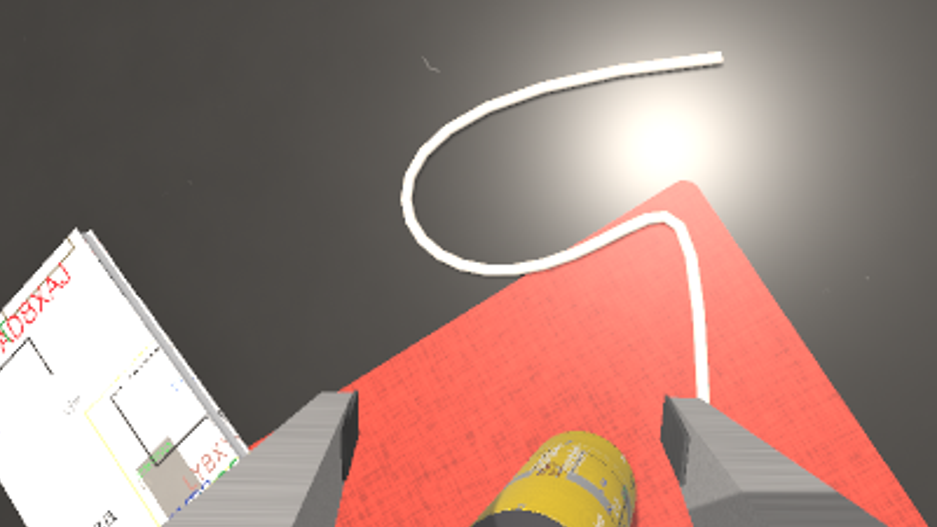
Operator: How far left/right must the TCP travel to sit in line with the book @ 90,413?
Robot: left: 235 millimeters
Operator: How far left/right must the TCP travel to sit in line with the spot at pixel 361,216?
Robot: left: 70 millimeters
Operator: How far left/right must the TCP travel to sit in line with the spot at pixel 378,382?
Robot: left: 59 millimeters
